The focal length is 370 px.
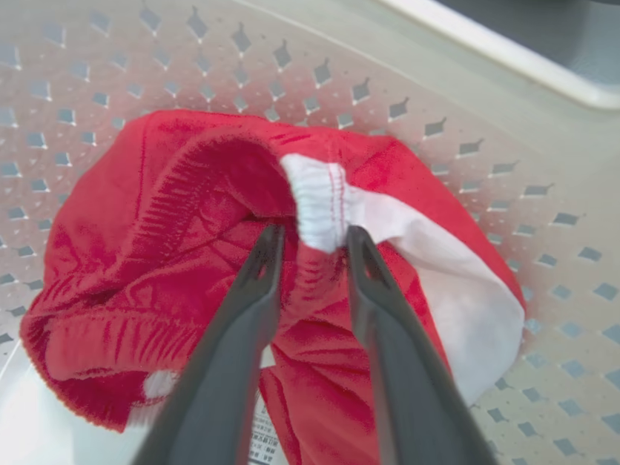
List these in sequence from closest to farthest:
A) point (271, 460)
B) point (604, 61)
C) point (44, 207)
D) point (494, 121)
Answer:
1. point (494, 121)
2. point (44, 207)
3. point (271, 460)
4. point (604, 61)

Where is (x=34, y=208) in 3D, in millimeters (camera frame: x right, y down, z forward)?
(-89, -8, 113)

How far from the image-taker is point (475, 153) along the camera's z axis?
10.9cm

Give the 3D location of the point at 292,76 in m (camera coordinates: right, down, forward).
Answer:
(-0.005, -0.045, 0.103)

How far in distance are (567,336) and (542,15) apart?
0.801 ft

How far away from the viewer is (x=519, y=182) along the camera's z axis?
11.1 cm

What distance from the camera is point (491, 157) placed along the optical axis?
108 millimetres

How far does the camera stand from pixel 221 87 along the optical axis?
0.363 feet

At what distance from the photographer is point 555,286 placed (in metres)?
0.13

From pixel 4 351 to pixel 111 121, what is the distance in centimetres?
10.0

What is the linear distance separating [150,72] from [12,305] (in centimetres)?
9.9

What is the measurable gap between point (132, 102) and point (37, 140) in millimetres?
29

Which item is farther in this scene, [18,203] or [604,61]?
[604,61]

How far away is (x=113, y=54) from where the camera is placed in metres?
0.09

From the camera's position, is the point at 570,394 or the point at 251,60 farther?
the point at 570,394

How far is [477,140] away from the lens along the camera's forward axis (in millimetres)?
104

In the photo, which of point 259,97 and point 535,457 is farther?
point 535,457

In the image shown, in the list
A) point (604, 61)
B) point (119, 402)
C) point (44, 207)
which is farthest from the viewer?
point (604, 61)

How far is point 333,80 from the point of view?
0.334 feet

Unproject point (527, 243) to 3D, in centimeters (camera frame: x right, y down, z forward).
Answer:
(7.7, 0.4, 12.9)

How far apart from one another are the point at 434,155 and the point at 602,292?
0.07 meters

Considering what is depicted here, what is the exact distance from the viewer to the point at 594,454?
0.12m

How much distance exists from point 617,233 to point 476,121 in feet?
0.18
